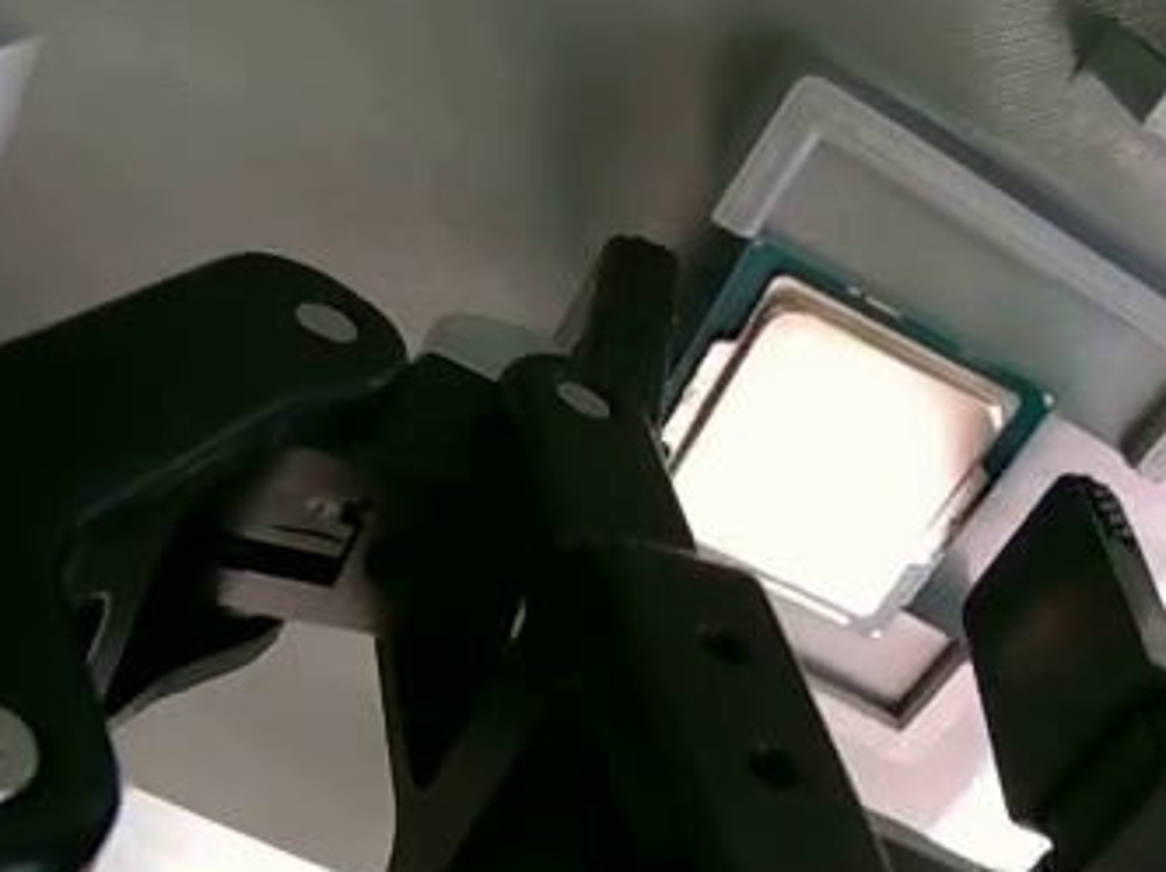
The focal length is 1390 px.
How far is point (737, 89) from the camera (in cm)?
14.3
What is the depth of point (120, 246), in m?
0.152
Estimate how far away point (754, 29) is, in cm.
14.0
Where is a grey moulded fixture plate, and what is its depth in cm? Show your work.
Position in the image: (845, 176)
Opposite edges: (953, 339), (1034, 200)
Size in pixels = √((1034 − 953)² + (339 − 200)²) = 161 px
Real size ≈ 1.6 cm
Depth = focal length × real size / size in pixels = 1390 × 1.6 / 161 = 13.8 cm
